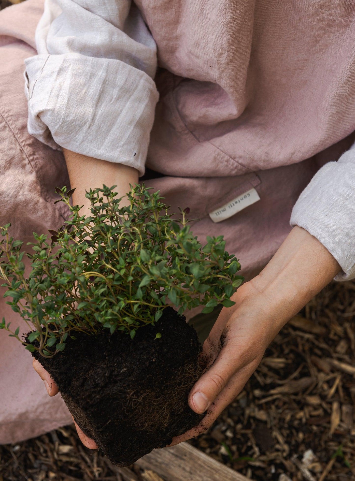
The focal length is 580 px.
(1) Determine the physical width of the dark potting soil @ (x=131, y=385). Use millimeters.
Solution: Approximately 131 millimeters.
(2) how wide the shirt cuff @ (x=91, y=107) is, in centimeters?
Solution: Approximately 14.2 centimeters.
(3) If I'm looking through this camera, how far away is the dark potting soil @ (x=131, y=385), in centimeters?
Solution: Approximately 53.6 centimeters.
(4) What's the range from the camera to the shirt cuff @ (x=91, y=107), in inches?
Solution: Approximately 23.8 inches.
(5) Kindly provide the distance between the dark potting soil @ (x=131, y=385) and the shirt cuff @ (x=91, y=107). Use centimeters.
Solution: Approximately 28.3 centimeters.
